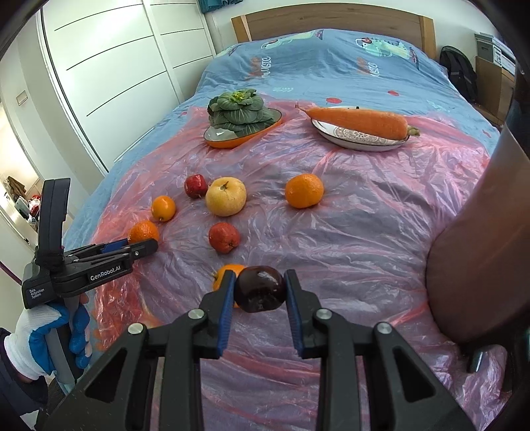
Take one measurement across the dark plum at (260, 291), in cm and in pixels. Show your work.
Real size ≈ 2.7 cm
Opposite edges: (260, 265), (260, 312)
Apparent size = 312 − 265 = 47 px
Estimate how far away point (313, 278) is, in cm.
17.6
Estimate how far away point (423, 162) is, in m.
0.213
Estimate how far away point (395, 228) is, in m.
0.179
